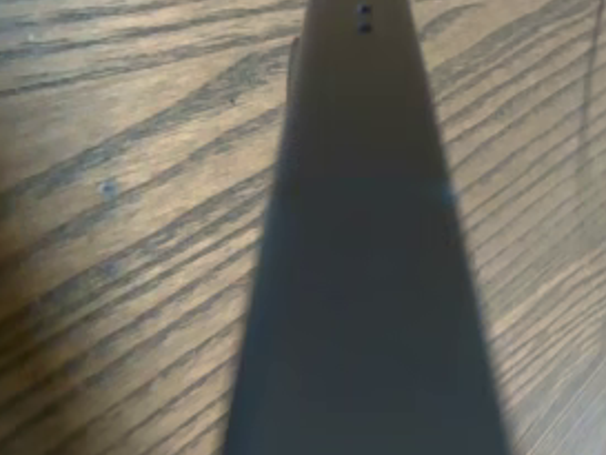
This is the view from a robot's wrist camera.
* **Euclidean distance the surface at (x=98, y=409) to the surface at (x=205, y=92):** 6.8cm
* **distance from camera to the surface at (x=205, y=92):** 14.6cm
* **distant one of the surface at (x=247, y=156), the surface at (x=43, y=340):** the surface at (x=247, y=156)
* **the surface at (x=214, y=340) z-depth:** 16.5cm
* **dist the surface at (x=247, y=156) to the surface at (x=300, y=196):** 10.0cm
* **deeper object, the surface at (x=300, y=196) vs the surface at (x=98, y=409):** the surface at (x=98, y=409)
